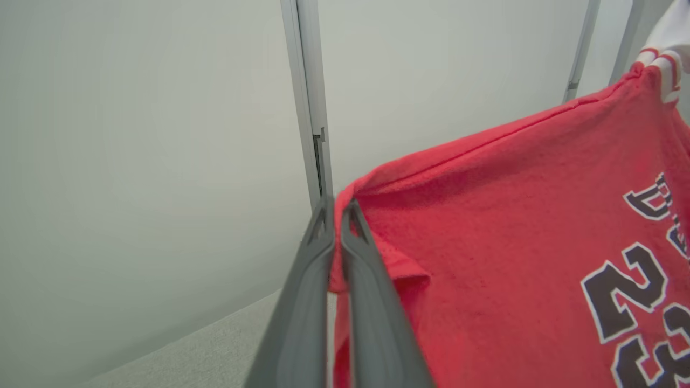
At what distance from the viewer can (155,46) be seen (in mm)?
362

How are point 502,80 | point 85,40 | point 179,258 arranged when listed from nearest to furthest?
point 85,40, point 179,258, point 502,80

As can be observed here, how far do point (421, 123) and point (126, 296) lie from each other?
71.9 cm

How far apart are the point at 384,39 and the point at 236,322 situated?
56.1 centimetres

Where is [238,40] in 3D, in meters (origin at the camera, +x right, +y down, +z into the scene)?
(-0.166, -0.232, 0.410)

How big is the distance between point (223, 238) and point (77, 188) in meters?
0.244

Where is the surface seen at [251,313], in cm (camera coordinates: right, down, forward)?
(-12.9, 17.7, 36.6)

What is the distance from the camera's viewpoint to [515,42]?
696 millimetres

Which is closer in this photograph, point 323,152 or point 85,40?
point 85,40

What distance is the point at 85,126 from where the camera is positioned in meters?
0.351

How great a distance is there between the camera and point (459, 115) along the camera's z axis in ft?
2.357

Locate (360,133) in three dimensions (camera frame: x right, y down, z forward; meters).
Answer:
(0.039, -0.122, 0.606)

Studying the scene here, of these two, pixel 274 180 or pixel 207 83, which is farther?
pixel 274 180

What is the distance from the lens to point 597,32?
766 millimetres

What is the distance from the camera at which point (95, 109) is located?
35.2cm

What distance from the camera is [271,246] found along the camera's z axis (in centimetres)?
62.8

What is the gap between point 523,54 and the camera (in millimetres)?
727

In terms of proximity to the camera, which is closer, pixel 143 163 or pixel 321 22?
pixel 143 163

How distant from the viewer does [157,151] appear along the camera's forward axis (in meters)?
0.412

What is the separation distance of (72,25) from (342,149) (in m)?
0.461

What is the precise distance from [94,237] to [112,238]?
0.95 inches

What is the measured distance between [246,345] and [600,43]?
3.993 feet

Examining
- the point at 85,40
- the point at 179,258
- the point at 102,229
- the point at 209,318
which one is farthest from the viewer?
the point at 209,318
